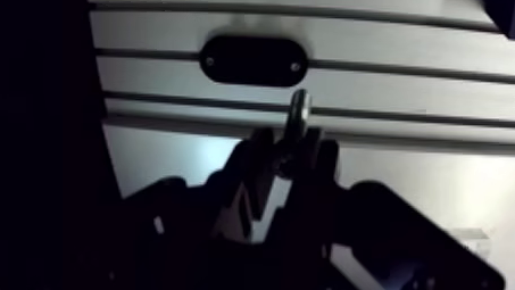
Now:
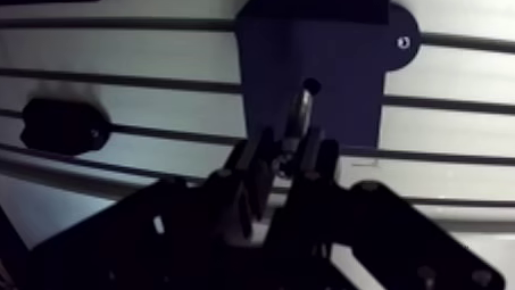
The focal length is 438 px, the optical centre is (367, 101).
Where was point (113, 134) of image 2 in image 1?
[310, 69]
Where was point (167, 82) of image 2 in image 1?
[384, 18]
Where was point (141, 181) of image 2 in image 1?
[321, 122]
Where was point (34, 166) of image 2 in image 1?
[181, 117]
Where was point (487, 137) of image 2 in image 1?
out of view
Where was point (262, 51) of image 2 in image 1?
out of view
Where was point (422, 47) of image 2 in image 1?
out of view
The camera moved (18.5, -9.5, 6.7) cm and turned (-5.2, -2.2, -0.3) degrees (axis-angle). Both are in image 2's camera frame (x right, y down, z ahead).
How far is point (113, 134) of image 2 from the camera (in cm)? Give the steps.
Match in image 1: (310, 69)
Lens distortion: too large to triangulate
Estimated depth ≈ 33.8 cm
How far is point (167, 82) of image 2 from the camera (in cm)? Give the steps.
Match in image 1: (384, 18)
Lens distortion: too large to triangulate
Estimated depth ≈ 31.3 cm
